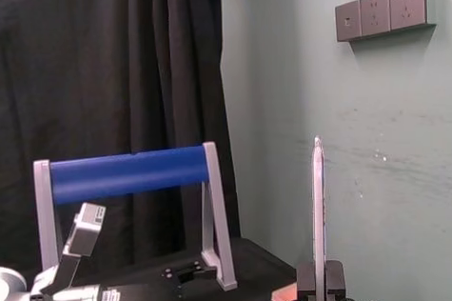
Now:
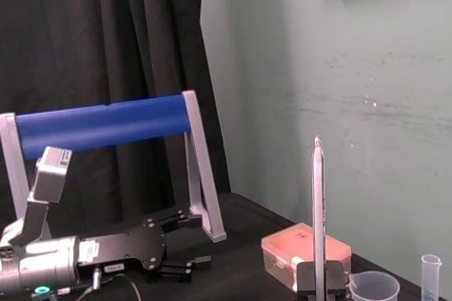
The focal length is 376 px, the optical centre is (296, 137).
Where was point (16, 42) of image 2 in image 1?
[48, 82]
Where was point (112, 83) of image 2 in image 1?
[134, 124]
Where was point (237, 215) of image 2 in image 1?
[247, 262]
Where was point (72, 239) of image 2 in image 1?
[96, 288]
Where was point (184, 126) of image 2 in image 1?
[202, 176]
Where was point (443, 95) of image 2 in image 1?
[451, 156]
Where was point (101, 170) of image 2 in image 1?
[115, 207]
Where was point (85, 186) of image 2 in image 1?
hidden
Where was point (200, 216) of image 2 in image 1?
[215, 268]
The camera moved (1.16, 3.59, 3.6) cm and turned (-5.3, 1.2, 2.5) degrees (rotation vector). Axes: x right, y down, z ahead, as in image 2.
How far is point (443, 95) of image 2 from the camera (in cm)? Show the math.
In image 1: (451, 156)
Lens distortion: small
Without the rotation = (451, 156) rotated by (5.3, -1.2, -2.5) degrees = (442, 115)
Disparity in y = 115 - 95 = 20 px
Pixels from centre = 115 - 137 = -22 px
Depth = (focal length × move down - pixels from centre × move ahead) / disparity = (376 × 3.59 - (-22) × 3.6) / 20 = (1349.84 - (-79.2)) / 20 = 1429.04 / 20 = 71.5 cm
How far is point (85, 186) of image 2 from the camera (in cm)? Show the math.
In image 1: hidden, so can't triangulate
Estimated depth ≈ 114.9 cm
